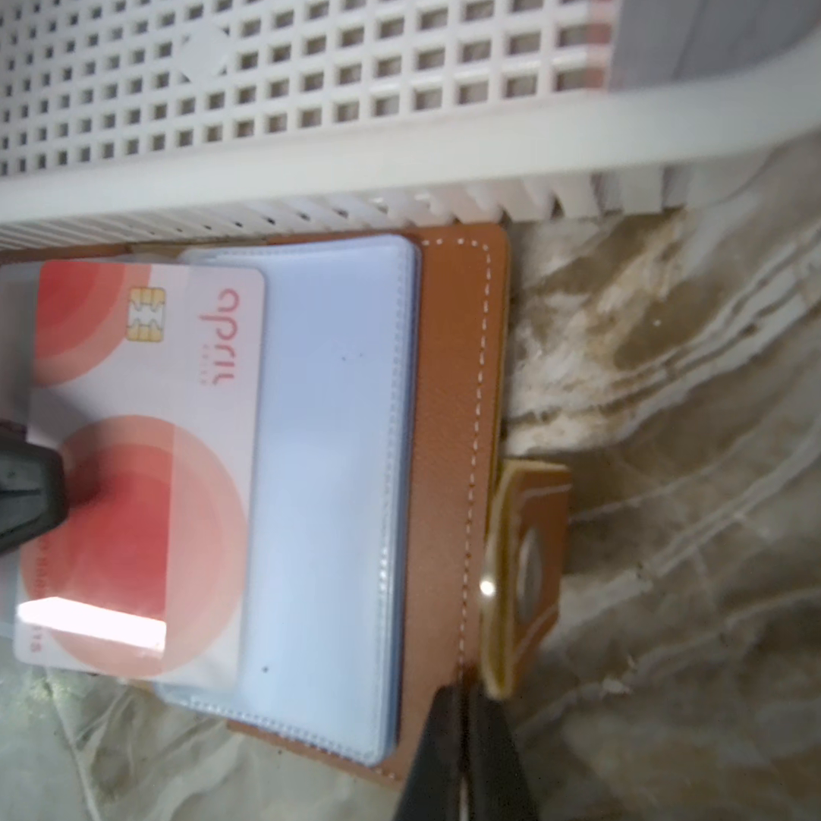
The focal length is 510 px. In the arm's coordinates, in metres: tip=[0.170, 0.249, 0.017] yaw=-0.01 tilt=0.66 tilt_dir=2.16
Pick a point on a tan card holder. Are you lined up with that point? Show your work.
Tan card holder: at (450, 412)
Where the gripper would land if lowered vertically: (471, 701)
Offset right in the picture ≈ -0.001 m
Offset up in the picture ≈ 0.052 m
Picture right, in the arm's axes = (cos(yaw), sin(yaw)) = (cos(-0.01), sin(-0.01)) = (1.000, -0.010)
Picture up, in the arm's axes = (-sin(yaw), cos(yaw)) = (0.010, 1.000)
Move = offset right × picture right + offset up × picture up = -0.001 × (1.000, -0.010) + 0.052 × (0.010, 1.000) = (0.000, 0.052) m
New position = tip + move = (0.170, 0.249) + (0.000, 0.052) = (0.170, 0.301) m
Length of the move = √(0.000² + 0.052²) = 0.052 m
Lined up (within 0.02 m)? 0.052 ≥ 0.02, so no
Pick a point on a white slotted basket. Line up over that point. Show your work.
White slotted basket: at (300, 81)
Where the gripper would land if lowered vertically: (471, 701)
Offset right in the picture ≈ -0.037 m
Offset up in the picture ≈ 0.124 m
Picture right, in the arm's axes = (cos(yaw), sin(yaw)) = (cos(-0.01), sin(-0.01)) = (1.000, -0.010)
Picture up, in the arm's axes = (-sin(yaw), cos(yaw)) = (0.010, 1.000)
Move = offset right × picture right + offset up × picture up = -0.037 × (1.000, -0.010) + 0.124 × (0.010, 1.000) = (-0.036, 0.124) m
New position = tip + move = (0.170, 0.249) + (-0.036, 0.124) = (0.134, 0.373) m
Length of the move = √((-0.036)² + 0.124²) = 0.129 m
Already lined up (within 0.02 m)? 0.129 ≥ 0.02, so no
